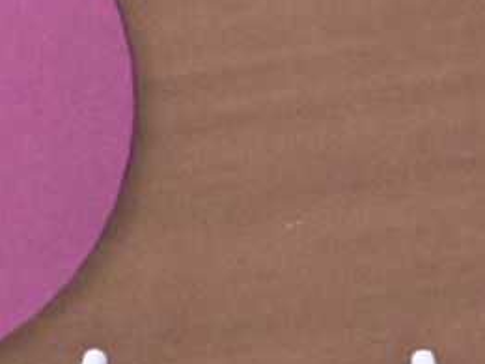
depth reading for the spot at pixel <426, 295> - 16.3 centimetres
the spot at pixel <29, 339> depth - 17.1 centimetres
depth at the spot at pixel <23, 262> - 16.7 centimetres
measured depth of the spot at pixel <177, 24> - 16.6 centimetres
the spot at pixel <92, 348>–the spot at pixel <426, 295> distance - 5.7 centimetres
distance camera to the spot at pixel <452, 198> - 16.2 centimetres
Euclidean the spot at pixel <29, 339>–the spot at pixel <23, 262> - 1.4 centimetres
